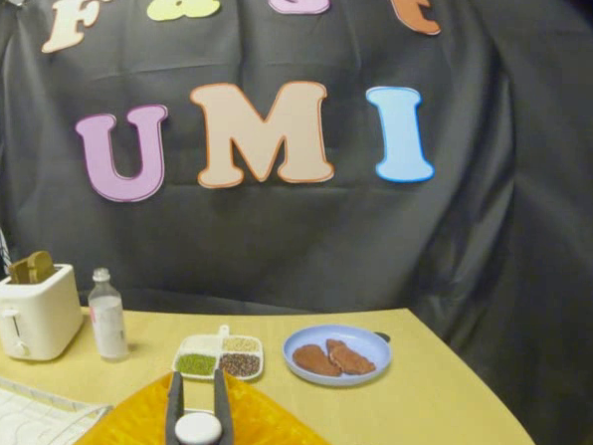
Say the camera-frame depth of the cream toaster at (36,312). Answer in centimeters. 40.8 centimeters
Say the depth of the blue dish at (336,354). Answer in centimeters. 54.7 centimeters
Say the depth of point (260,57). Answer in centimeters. 82.4 centimeters
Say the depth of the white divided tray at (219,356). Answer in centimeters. 52.2 centimeters
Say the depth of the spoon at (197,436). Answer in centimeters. 7.4 centimeters
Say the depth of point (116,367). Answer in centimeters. 45.5 centimeters
